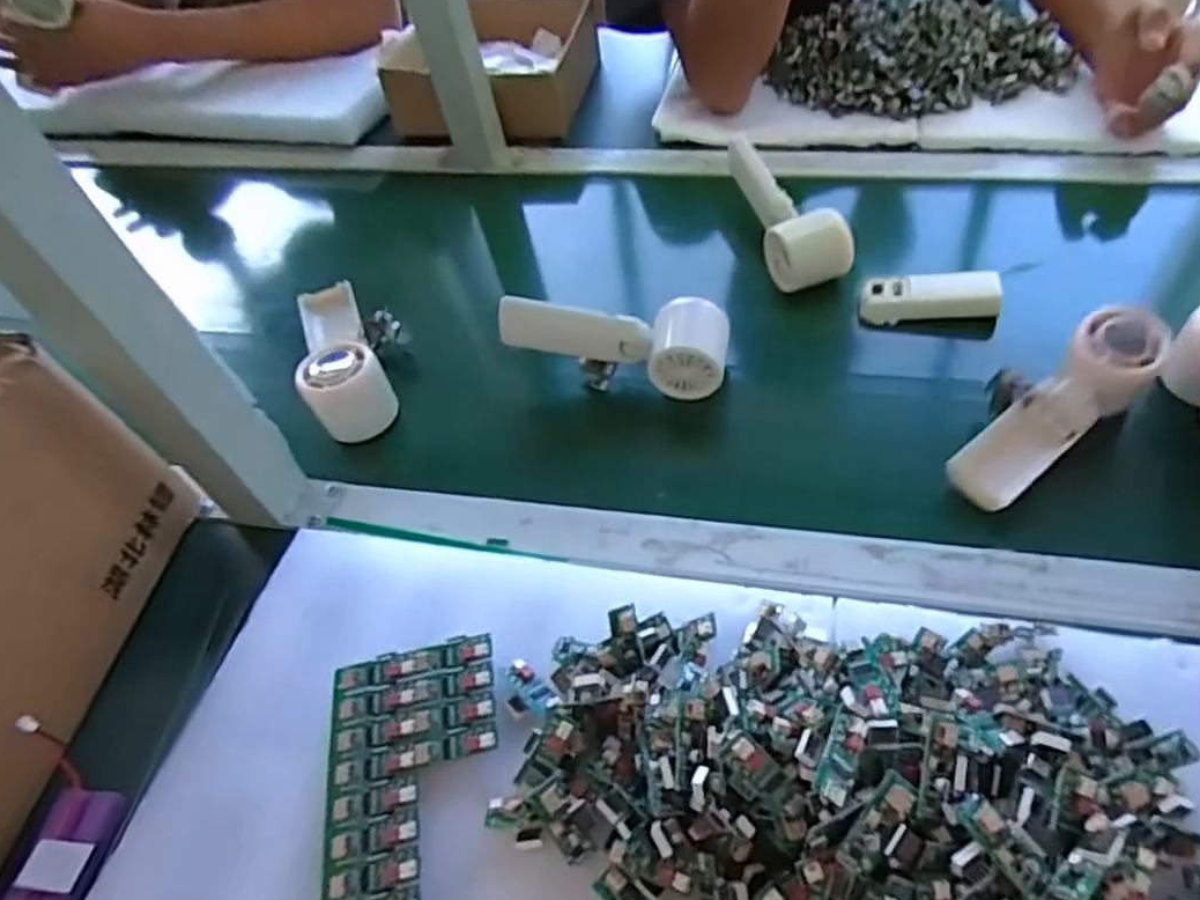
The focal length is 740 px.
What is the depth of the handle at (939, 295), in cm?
58.4
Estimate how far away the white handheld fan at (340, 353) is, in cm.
58.4
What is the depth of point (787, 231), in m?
0.60
